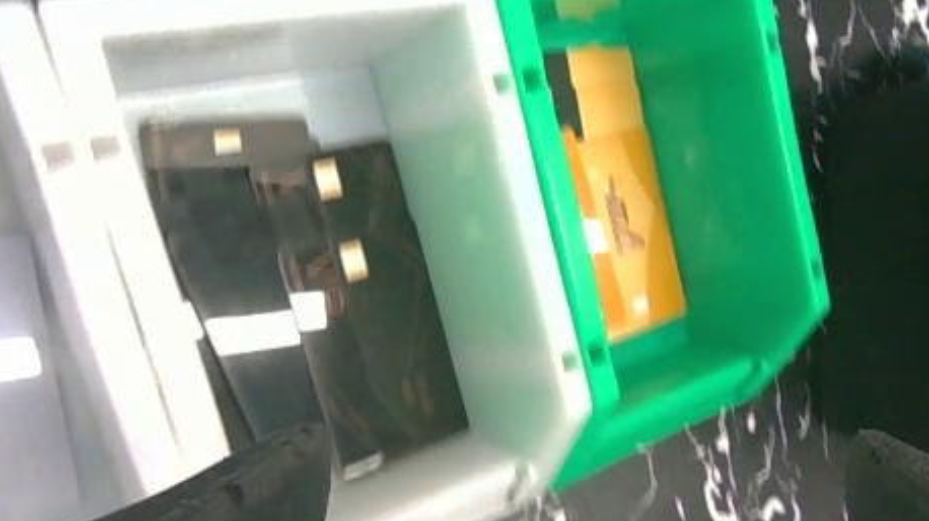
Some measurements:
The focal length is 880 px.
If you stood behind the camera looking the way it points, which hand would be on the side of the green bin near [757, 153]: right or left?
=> right
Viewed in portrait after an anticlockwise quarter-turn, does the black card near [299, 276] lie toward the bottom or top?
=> bottom
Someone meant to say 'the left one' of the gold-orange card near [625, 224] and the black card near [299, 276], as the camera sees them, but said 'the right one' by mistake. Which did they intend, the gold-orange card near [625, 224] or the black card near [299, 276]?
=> the black card
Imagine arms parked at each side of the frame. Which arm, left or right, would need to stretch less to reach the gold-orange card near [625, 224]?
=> right
